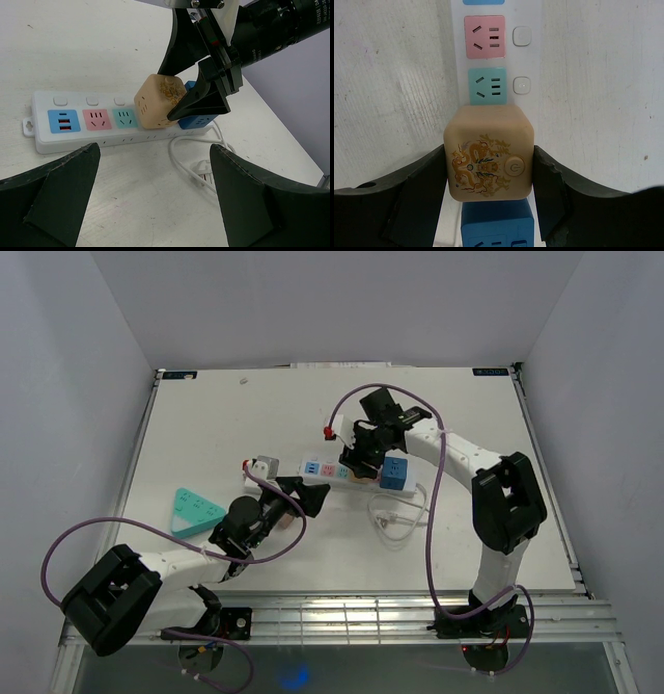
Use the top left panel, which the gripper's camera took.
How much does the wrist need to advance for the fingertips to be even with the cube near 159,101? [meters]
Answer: 0.102 meters.
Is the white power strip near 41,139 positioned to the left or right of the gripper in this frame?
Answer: Left.
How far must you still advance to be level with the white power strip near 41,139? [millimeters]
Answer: 48 millimeters.
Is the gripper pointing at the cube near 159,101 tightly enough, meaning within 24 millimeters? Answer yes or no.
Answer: No.
